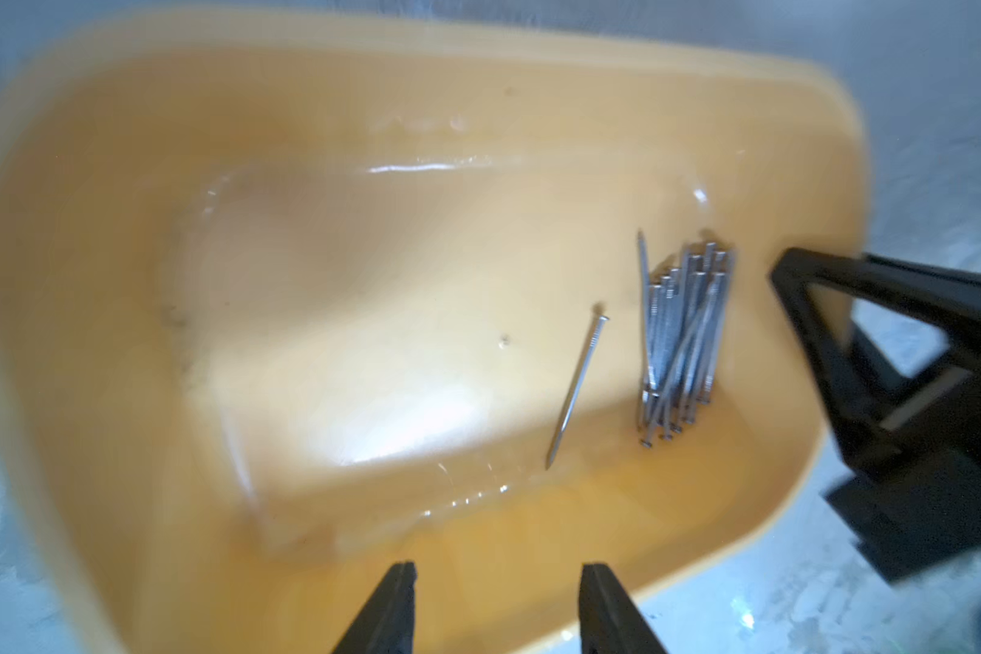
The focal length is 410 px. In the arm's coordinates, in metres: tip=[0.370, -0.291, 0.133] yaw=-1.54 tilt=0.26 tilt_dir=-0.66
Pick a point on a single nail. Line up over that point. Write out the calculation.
Single nail: at (576, 391)
Spot straight below the gripper: (469, 410)
Offset right in the picture ≈ 0.053 m
Offset up in the picture ≈ 0.002 m
Picture right, in the arm's axes = (cos(yaw), sin(yaw)) = (cos(-1.54), sin(-1.54)) = (0.031, -1.000)
Picture up, in the arm's axes = (-sin(yaw), cos(yaw)) = (1.000, 0.031)
Move = offset right * picture right + offset up * picture up = 0.053 * (0.031, -1.000) + 0.002 * (1.000, 0.031) = (0.004, -0.053) m
New position = tip + move = (0.370, -0.291) + (0.004, -0.053) = (0.374, -0.344) m
Distance to move = sqrt(0.004^2 + (-0.053)^2) = 0.053 m
Already lined up (within 0.02 m)? 0.053 >= 0.02, so no
